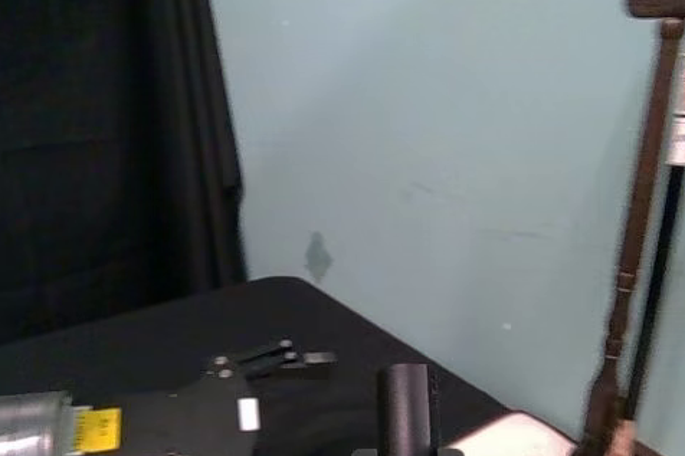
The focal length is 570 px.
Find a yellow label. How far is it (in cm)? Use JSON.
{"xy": [95, 430], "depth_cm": 28.2}
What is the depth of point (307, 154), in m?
0.697
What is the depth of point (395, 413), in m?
0.164
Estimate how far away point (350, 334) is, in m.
0.646
